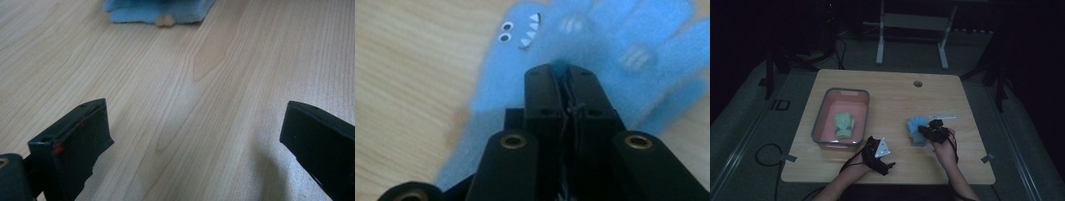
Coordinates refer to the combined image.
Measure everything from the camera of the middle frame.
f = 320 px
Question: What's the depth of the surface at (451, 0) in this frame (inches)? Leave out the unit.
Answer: 8.4

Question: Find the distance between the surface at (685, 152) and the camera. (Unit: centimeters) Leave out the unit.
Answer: 15.2

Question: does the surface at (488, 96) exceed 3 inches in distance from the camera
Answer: yep

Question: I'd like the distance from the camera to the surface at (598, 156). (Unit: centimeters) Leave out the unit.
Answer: 8.0

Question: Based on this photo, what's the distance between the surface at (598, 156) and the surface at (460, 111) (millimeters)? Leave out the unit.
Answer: 114

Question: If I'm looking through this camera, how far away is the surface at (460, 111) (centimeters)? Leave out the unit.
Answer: 17.8

